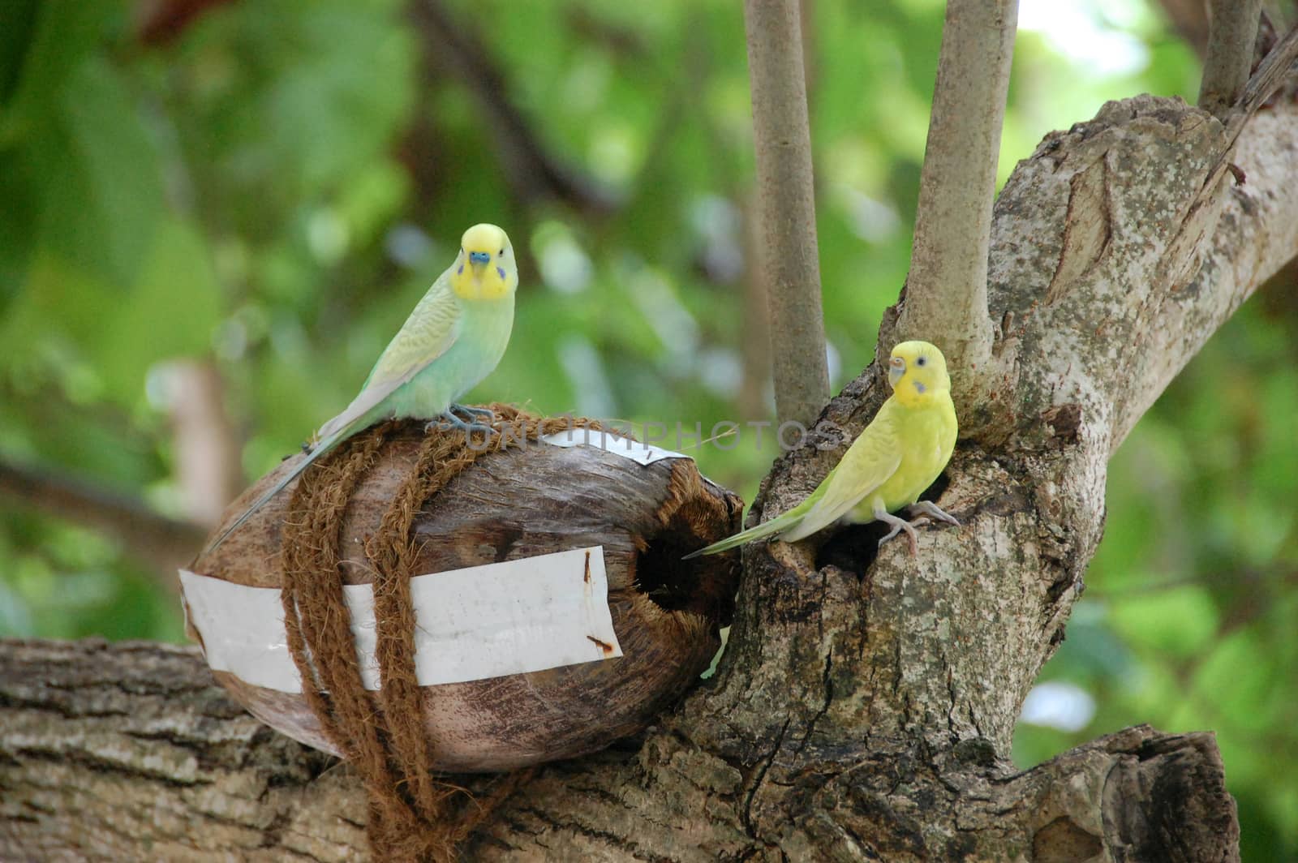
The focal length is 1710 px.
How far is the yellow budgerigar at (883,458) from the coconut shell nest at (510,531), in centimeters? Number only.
15.5
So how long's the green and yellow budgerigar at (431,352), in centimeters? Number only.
17.9
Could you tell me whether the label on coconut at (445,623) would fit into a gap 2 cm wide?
No
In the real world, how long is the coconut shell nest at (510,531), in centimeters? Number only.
22.8
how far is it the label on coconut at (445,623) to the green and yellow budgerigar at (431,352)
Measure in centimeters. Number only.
11.8
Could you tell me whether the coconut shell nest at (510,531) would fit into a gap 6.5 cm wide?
No
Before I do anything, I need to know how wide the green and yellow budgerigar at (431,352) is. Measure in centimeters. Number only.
5.4
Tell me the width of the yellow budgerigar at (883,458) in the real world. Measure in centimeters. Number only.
5.3
